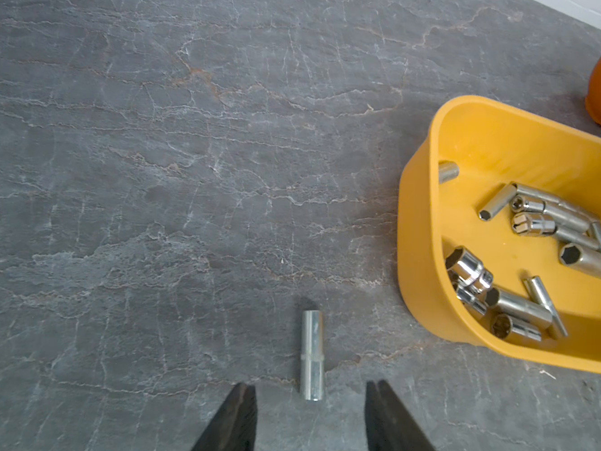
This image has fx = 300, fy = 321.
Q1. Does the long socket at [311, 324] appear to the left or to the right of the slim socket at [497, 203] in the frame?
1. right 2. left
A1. 2. left

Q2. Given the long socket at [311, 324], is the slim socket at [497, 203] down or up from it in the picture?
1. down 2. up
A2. 2. up

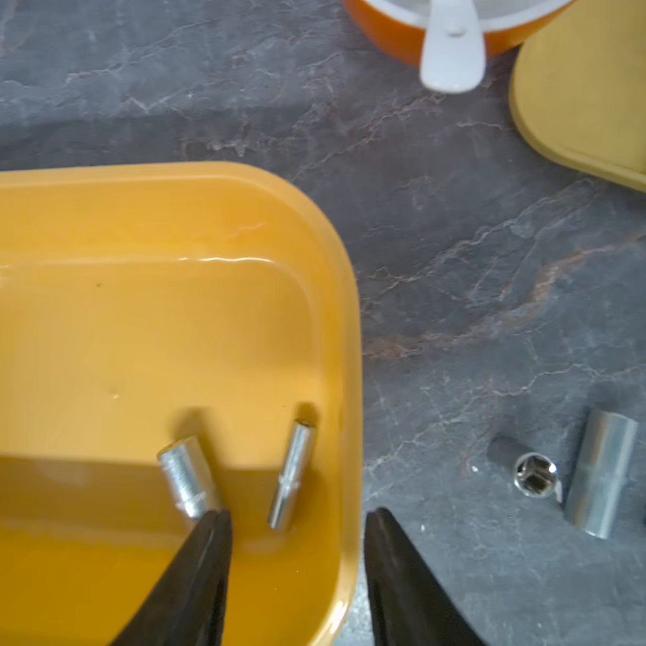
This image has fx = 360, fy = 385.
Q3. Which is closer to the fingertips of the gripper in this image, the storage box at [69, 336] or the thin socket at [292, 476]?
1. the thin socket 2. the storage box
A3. 1. the thin socket

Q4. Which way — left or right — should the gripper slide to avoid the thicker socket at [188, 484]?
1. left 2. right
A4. 2. right

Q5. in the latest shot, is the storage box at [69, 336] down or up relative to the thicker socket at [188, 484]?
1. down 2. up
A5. 2. up

